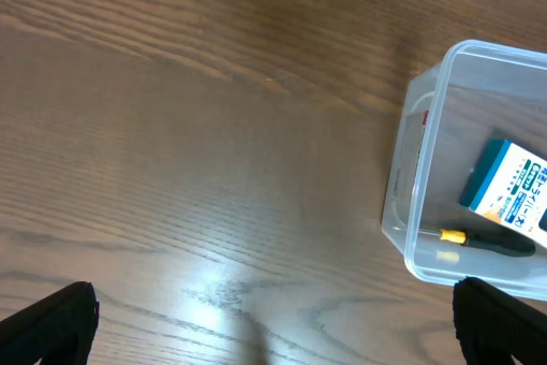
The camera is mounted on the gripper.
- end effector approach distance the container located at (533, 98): 28.7 cm
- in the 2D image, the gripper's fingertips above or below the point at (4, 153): Below
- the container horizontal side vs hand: Right
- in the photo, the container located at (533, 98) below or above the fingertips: Above
